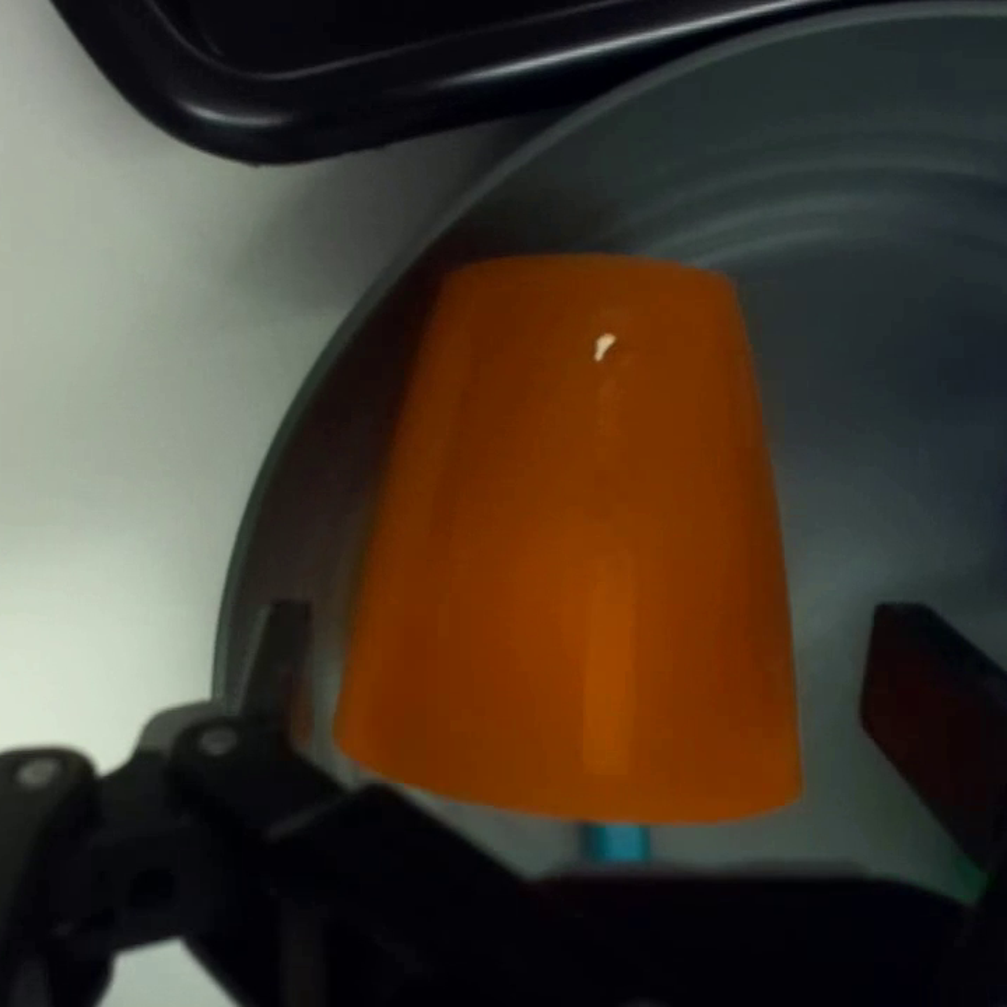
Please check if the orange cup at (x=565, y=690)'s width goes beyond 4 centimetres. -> Yep.
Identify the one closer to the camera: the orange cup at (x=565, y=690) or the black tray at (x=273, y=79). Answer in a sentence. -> The orange cup is in front.
